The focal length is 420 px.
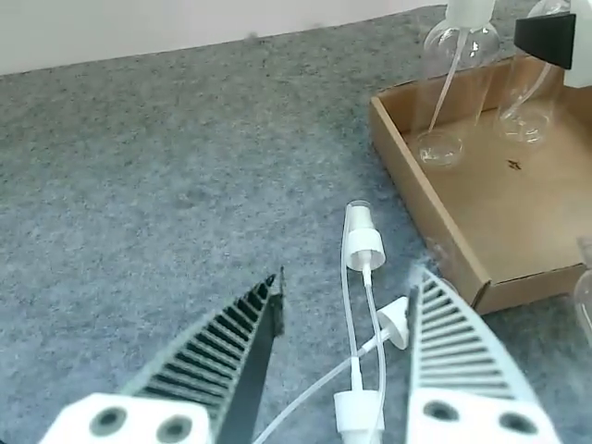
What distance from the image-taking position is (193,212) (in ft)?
0.97

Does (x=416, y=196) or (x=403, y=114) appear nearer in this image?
(x=416, y=196)

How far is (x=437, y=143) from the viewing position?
11.95 inches

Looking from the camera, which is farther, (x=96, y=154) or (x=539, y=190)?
(x=96, y=154)

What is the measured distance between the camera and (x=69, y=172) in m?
0.34

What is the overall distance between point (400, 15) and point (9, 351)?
419 millimetres

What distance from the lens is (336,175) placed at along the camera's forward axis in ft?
0.98

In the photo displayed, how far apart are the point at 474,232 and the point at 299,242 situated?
0.11 metres

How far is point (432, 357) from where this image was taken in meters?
0.09

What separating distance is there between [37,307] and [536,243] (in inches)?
12.23

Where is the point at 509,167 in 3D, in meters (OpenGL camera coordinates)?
(0.145, 0.037, -0.284)

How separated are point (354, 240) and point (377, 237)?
15mm

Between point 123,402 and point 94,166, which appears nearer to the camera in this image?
point 123,402

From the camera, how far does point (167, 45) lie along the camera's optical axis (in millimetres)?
420

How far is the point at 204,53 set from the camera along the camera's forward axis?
1.355ft

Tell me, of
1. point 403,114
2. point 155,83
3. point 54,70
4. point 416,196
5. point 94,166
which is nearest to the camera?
point 416,196

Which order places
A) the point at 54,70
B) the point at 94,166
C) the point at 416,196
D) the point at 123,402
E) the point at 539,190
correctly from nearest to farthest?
the point at 123,402 → the point at 416,196 → the point at 539,190 → the point at 94,166 → the point at 54,70

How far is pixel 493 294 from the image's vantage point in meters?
0.20

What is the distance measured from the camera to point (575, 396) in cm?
20.0

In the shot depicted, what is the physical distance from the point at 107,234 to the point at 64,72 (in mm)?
228

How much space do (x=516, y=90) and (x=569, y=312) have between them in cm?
16.7

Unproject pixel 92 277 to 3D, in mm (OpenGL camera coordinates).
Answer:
(-133, -36, -274)

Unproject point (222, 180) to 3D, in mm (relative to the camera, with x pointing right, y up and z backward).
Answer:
(-54, 31, -310)
